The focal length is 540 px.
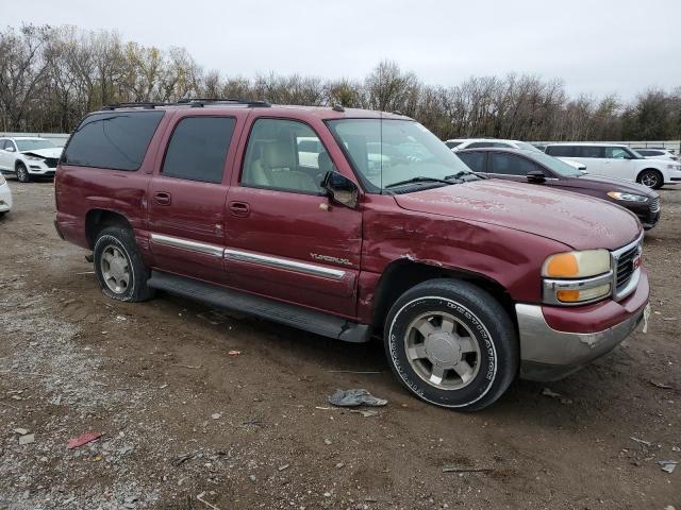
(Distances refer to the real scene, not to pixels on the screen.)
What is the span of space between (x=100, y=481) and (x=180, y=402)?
799mm

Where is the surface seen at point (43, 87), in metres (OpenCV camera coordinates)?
(-22.22, -12.52, 40.41)

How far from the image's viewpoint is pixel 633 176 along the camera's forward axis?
18141mm

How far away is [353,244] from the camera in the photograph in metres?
3.53

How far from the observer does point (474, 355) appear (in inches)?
130

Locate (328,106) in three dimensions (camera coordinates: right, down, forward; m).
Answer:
(-0.10, -1.17, 4.27)

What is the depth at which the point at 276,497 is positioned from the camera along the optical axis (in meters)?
2.58

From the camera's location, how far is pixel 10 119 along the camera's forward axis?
40.1 metres

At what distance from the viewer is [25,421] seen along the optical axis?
320cm

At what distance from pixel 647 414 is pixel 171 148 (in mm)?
4081

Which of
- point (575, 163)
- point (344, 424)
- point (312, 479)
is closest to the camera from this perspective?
point (312, 479)

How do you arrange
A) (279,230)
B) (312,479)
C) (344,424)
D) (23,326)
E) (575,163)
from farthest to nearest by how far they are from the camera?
1. (575,163)
2. (23,326)
3. (279,230)
4. (344,424)
5. (312,479)

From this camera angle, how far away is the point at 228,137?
425 cm

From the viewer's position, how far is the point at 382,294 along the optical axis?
140 inches

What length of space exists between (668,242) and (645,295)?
6.48 m

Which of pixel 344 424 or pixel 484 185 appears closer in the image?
pixel 344 424

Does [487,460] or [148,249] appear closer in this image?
[487,460]

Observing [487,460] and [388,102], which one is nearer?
[487,460]

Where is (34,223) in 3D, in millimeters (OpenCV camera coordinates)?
(-5563, -571, 9836)

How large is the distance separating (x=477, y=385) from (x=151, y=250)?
309 cm

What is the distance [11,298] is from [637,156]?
18.7m

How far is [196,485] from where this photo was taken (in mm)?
2658

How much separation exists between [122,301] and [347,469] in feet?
11.2
